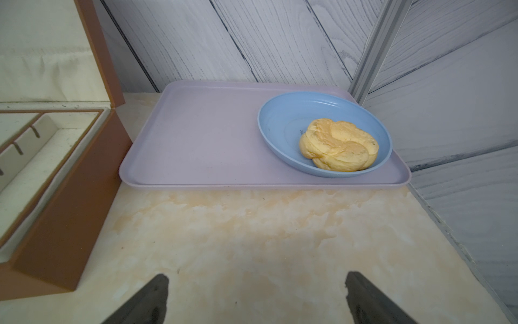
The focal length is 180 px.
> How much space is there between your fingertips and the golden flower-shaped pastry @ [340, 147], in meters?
0.179 m.
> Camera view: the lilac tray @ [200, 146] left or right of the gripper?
Left.
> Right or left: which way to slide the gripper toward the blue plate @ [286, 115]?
Right.
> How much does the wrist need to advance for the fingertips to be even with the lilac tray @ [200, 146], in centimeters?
17.9 cm.
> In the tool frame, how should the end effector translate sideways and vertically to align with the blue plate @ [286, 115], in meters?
Right 0.050 m, up 0.031 m.
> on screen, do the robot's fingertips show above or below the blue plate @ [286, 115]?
Below.
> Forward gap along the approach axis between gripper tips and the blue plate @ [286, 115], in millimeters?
255 mm.
